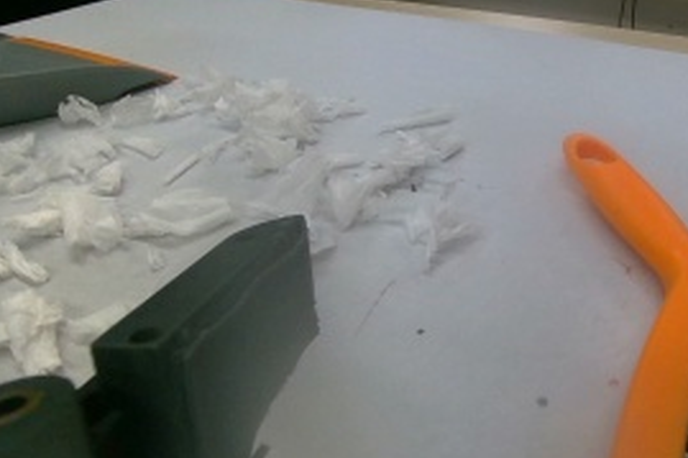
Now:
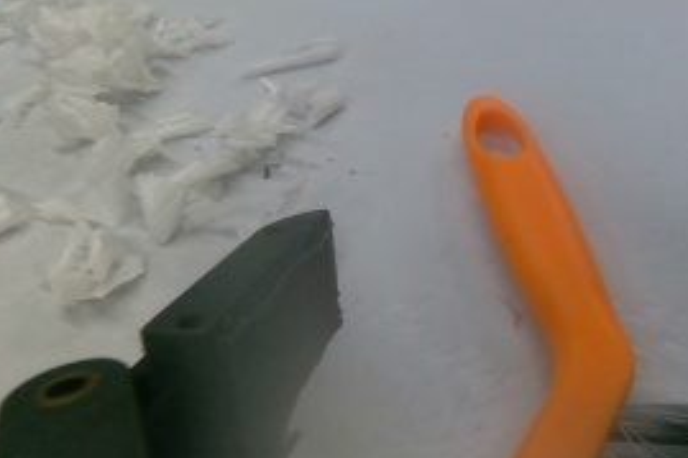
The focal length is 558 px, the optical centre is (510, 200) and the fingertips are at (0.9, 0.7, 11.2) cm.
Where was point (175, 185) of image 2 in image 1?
[359, 186]
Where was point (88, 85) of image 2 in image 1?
[277, 129]
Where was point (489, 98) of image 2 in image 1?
[580, 134]
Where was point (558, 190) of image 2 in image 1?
[646, 187]
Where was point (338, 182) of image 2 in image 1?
[470, 193]
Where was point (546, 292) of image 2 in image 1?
[651, 244]
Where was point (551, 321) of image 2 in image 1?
[658, 261]
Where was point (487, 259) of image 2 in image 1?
[596, 235]
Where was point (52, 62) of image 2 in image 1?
[254, 113]
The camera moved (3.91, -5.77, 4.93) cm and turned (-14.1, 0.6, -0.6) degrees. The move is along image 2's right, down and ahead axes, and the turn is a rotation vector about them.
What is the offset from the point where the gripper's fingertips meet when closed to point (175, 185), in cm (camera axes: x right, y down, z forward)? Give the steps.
In image 1: (359, 186)
Lens distortion: small
Corrected for the turn = (359, 186) rotated by (14.1, -0.6, 0.6) degrees = (348, 43)
Parallax in x = 348 − 175 = 173 px
Pixels from centre = 348 − 510 = -162 px
Depth = (focal length × move right − pixels from centre × move ahead) ÷ parallax = (558 × 3.91 − (-162) × 4.93) ÷ 173 = (2181.78 − (-798.66)) ÷ 173 = 2980.44 ÷ 173 = 17.2 cm
Right of the camera = (x − centre x) × depth ÷ focal length = (175 − 510) × 17.2 ÷ 558 = -10.3 cm
Down from the camera = (y − centre y) × depth ÷ focal length = (185 − 200) × 17.2 ÷ 558 = -0.5 cm
Offset = (right, down, depth) − fingertips = (-10.3, -0.5, 17.2) − (0.9, 0.7, 11.2) = (-11.2, -1.2, 6.0) cm
Between the fingers? no
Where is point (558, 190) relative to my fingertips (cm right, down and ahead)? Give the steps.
In image 1: (646, 187)
Lens distortion: small
Corrected for the turn = (646, 187) rotated by (14.1, -0.6, 0.6) degrees = (646, 48)
Parallax in y = 48 − 190 = -142 px
Pixels from centre = 48 − 200 = -152 px
Depth = (focal length × move down − pixels from centre × move ahead) ÷ parallax = (558 × (-5.77) − (-152) × 4.93) ÷ (-142) = (-3219.66 − (-749.36)) ÷ (-142) = -2470.3 ÷ (-142) = 17.4 cm
Right of the camera = (x − centre x) × depth ÷ focal length = (558 − 510) × 17.4 ÷ 558 = 1.5 cm
Down from the camera = (y − centre y) × depth ÷ focal length = (190 − 200) × 17.4 ÷ 558 = -0.3 cm
Offset = (right, down, depth) − fingertips = (1.5, -0.3, 17.4) − (0.9, 0.7, 11.2) = (0.6, -1.0, 6.2) cm
Between the fingers? no
